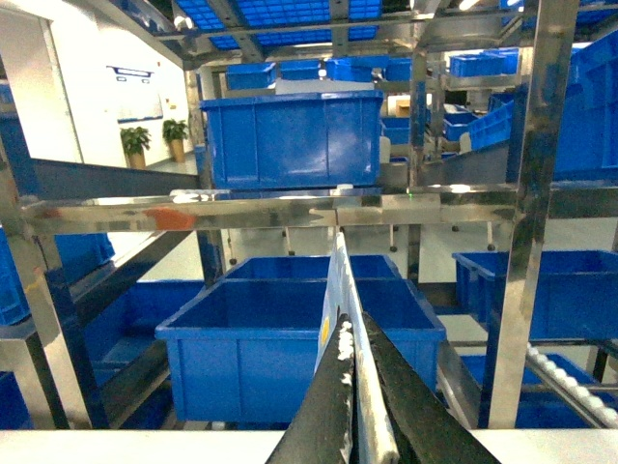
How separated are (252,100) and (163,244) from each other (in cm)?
47.8

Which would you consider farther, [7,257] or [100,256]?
[100,256]

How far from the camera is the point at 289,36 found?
94.2 cm

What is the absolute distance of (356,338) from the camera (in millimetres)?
89

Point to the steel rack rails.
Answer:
(242, 207)

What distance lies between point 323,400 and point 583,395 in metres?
0.838

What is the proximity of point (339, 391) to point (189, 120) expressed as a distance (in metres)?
1.166

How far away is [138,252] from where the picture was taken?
88.1 cm

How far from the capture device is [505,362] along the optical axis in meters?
0.518

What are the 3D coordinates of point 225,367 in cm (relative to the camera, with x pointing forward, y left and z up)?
(64.2, 15.3, -21.4)

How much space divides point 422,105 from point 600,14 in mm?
419

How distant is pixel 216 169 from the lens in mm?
771

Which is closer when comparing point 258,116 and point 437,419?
point 437,419

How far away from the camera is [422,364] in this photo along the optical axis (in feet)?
2.033

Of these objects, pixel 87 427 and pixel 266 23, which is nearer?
pixel 87 427

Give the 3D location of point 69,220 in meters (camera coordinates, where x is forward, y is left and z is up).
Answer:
(0.489, 0.316, 0.023)

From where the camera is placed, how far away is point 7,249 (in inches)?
24.24

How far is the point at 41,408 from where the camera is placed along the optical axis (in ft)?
1.987
